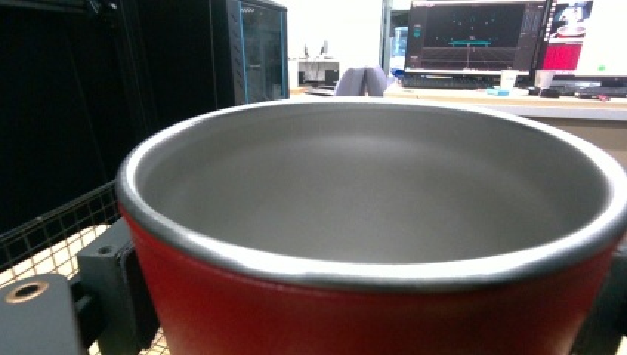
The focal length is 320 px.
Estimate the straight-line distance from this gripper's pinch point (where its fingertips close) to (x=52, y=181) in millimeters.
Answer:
1332

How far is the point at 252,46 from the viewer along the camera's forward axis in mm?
1521

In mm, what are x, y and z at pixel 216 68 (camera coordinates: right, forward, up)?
(-371, 1235, 418)

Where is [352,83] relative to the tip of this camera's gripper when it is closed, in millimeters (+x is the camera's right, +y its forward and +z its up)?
(403, 3211, 975)

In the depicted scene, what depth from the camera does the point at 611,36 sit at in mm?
1413

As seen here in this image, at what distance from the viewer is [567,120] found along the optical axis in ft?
4.082

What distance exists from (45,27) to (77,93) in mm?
217

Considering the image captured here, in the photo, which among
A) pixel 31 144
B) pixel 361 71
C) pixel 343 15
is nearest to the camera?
pixel 31 144

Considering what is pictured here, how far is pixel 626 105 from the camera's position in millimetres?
1194

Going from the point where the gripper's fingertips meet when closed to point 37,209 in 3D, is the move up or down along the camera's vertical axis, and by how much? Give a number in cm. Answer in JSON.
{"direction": "down", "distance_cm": 10.0}

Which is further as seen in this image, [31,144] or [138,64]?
[138,64]

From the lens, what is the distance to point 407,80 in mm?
1655

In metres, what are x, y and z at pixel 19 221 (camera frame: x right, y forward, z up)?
(-0.929, 1.012, -0.139)

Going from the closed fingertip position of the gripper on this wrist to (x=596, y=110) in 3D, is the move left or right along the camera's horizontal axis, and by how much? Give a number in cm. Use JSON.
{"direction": "right", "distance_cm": 103.9}

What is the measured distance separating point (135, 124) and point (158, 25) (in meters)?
0.399

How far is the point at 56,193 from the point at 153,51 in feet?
2.048

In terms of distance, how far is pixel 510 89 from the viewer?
1448 millimetres

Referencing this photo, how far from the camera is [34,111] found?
102.1 cm

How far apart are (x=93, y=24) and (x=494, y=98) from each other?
154.0cm

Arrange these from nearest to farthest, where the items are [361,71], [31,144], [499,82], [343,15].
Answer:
[31,144]
[499,82]
[361,71]
[343,15]

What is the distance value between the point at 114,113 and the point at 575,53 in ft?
6.684

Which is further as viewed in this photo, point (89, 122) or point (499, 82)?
point (499, 82)

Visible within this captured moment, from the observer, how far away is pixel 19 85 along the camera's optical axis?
97.8 cm

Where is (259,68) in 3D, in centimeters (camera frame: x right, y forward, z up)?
(-26.9, 162.1, 54.7)

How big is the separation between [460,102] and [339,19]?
3854 millimetres

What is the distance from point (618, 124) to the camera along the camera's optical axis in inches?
47.41

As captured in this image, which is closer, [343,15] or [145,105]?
[145,105]
